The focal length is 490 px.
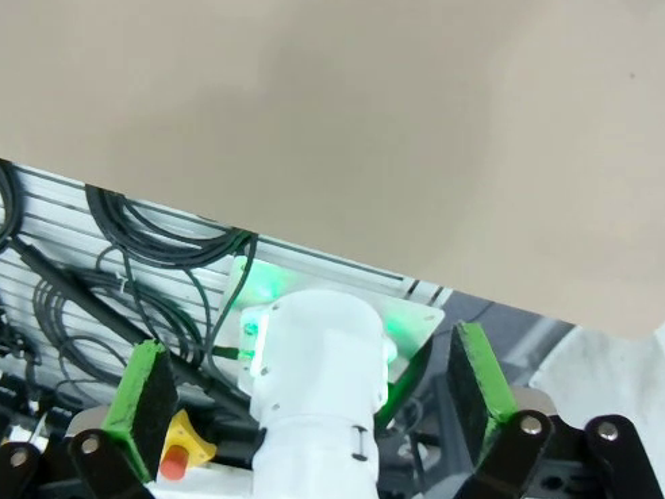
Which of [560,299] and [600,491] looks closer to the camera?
[600,491]

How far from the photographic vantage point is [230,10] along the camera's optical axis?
0.749ft

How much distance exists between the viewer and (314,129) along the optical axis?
0.263m

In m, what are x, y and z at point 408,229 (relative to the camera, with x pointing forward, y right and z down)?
(0.293, 0.046, -0.012)

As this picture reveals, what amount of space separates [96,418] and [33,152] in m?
0.267

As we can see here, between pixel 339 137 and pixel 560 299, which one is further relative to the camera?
pixel 560 299

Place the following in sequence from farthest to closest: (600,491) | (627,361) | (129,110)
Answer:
(627,361) → (129,110) → (600,491)

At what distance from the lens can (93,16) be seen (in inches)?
9.22

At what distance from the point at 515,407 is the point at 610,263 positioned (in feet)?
0.776

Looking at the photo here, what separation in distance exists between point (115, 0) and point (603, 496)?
294 mm

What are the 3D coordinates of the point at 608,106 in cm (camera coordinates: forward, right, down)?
(23.1, 15.2, -7.6)

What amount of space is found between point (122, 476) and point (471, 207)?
0.242 m

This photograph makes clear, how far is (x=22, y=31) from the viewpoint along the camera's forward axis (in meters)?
0.241

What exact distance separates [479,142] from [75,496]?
24.3 cm

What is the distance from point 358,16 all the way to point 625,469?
0.219 meters

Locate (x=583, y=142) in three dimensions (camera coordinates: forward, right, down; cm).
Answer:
(24.6, 14.1, -5.8)

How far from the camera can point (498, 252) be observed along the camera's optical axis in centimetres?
29.5

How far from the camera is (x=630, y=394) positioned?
4.029ft

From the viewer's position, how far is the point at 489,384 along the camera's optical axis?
10.9 cm

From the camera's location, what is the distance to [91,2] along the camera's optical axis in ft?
0.752

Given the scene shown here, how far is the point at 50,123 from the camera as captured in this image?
278mm

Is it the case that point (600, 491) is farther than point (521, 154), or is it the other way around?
point (521, 154)

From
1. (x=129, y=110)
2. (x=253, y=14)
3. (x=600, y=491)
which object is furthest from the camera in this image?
(x=129, y=110)
